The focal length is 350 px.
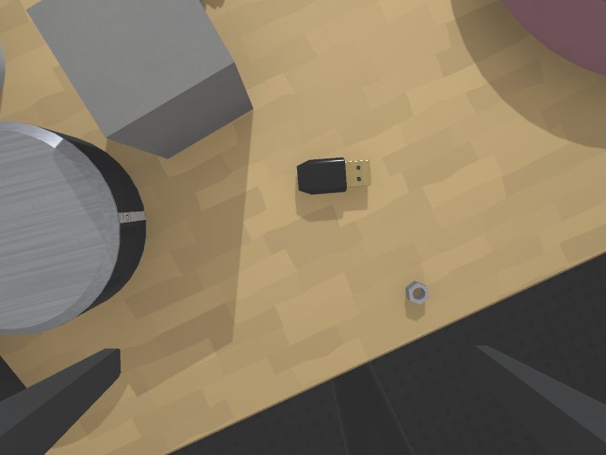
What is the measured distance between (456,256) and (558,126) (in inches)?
3.20

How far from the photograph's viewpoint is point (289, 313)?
0.176 m

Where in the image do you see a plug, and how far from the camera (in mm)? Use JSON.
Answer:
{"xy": [332, 175], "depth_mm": 163}

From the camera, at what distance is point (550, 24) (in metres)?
0.156

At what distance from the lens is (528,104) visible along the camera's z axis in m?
0.173

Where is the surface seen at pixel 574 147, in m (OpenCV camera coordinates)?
(0.136, -0.040, 0.175)

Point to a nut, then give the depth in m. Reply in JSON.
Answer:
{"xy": [421, 297], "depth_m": 0.175}

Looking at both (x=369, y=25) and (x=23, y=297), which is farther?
(x=369, y=25)

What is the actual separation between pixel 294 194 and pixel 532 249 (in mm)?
125

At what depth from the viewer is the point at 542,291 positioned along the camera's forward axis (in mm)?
957

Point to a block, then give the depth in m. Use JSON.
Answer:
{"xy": [146, 68], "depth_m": 0.111}

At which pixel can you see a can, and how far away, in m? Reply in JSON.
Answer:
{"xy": [62, 227], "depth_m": 0.135}

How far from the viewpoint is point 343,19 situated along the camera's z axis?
0.167 m

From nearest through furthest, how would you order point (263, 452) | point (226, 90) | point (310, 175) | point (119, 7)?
point (119, 7) → point (226, 90) → point (310, 175) → point (263, 452)

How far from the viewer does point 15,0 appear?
0.161m

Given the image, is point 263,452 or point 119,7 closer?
point 119,7

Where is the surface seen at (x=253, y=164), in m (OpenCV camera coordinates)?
(-0.024, -0.031, 0.170)

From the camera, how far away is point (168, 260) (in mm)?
172

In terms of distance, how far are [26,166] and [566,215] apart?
0.243 m

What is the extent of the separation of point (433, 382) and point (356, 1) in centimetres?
102.0

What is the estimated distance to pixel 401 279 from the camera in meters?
0.177
